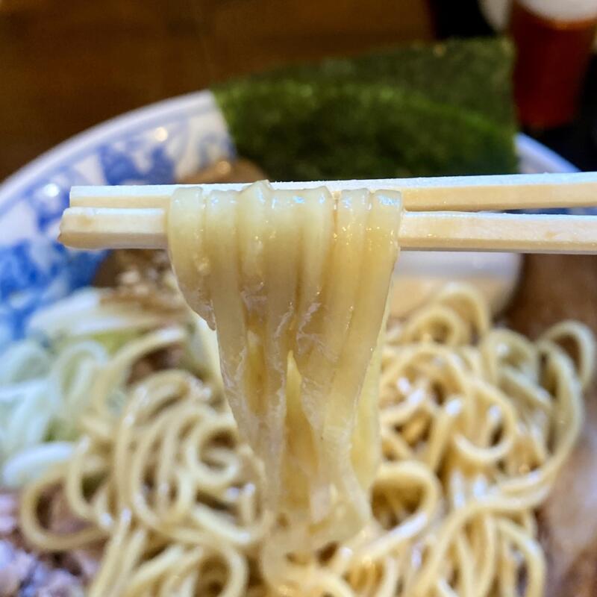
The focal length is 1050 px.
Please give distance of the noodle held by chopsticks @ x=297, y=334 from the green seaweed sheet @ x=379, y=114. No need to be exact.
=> 16 cm
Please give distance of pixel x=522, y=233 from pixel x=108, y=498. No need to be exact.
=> 15 cm
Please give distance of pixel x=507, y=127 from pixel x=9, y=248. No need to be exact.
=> 16 cm
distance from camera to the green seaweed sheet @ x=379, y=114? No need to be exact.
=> 35 cm
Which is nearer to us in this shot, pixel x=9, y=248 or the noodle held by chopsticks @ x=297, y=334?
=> The noodle held by chopsticks @ x=297, y=334
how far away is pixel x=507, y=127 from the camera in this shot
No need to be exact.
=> 34 cm
